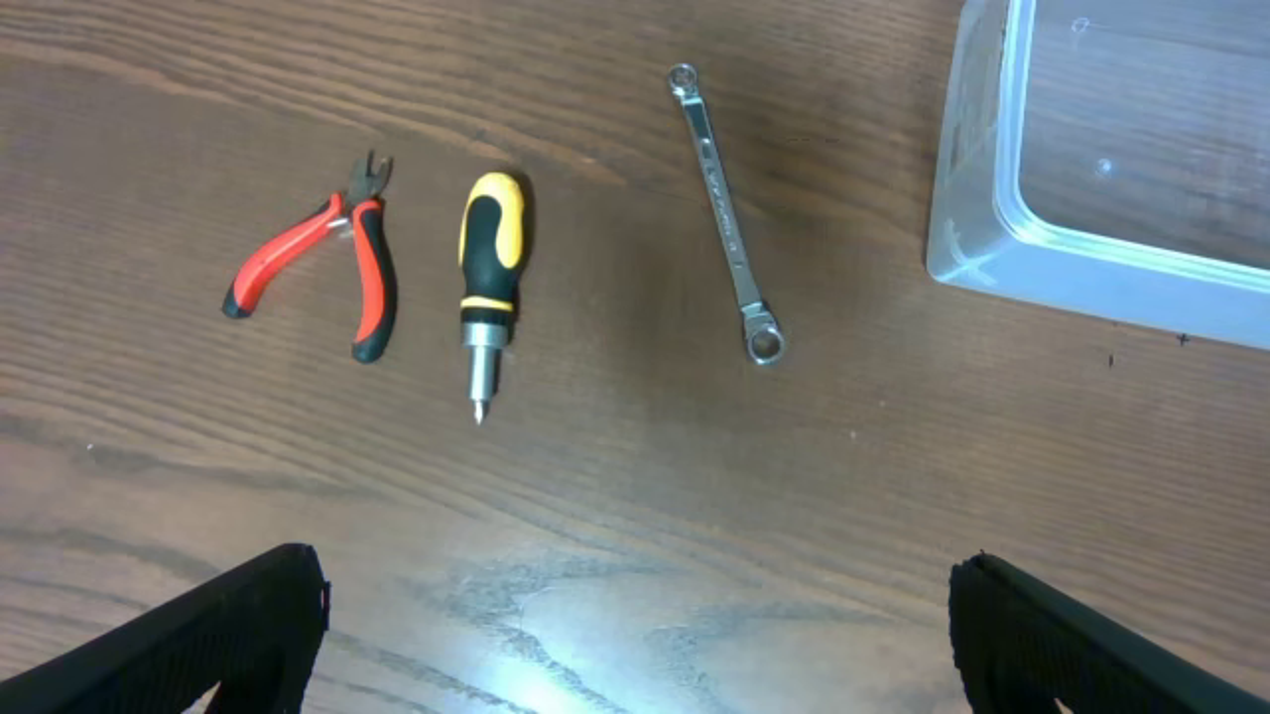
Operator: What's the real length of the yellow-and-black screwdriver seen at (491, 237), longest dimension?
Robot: 10.6 cm.
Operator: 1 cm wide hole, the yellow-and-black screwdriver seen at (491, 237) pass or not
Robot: No.
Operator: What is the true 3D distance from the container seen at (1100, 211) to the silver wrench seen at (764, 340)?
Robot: 18.7 cm.
